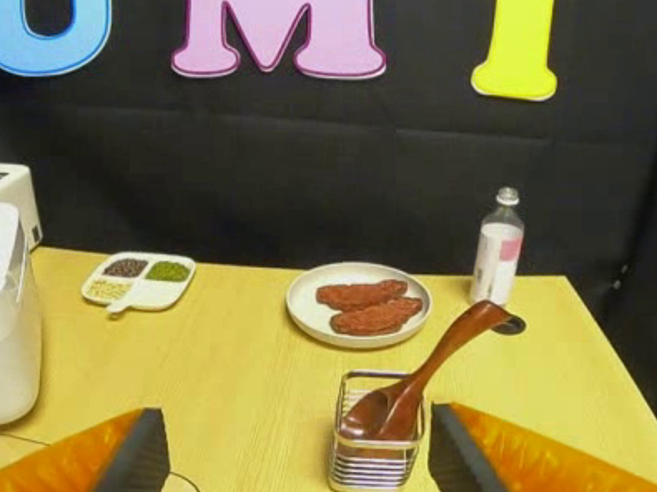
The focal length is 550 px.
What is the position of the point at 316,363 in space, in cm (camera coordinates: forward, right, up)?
(62.0, -1.2, -15.8)

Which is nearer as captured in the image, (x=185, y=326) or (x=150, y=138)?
(x=185, y=326)

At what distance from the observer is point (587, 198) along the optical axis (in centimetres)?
91.1

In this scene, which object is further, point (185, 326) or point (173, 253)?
point (173, 253)

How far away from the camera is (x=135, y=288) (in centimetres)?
74.4

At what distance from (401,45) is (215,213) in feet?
1.500

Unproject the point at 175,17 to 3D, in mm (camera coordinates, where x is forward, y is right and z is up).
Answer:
(766, -247, 418)

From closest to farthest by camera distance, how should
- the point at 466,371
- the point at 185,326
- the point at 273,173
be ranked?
the point at 466,371, the point at 185,326, the point at 273,173

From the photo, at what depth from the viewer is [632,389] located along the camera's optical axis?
542mm

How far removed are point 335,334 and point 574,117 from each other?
60.3 centimetres

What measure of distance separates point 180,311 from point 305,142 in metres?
0.376

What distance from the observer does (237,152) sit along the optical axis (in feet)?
2.869

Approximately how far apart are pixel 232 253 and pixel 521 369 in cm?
56.7

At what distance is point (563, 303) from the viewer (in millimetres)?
731

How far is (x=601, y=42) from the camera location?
0.790 metres

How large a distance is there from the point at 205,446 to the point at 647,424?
18.41 inches

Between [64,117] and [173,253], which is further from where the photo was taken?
[173,253]

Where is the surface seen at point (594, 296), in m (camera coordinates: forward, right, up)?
(1.005, 0.550, -0.133)

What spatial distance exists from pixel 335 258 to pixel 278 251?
4.04 inches

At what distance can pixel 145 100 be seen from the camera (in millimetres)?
827

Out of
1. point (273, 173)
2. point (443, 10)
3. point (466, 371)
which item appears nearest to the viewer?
point (466, 371)

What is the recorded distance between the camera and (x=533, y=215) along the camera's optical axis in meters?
0.924

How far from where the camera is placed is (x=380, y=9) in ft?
2.526
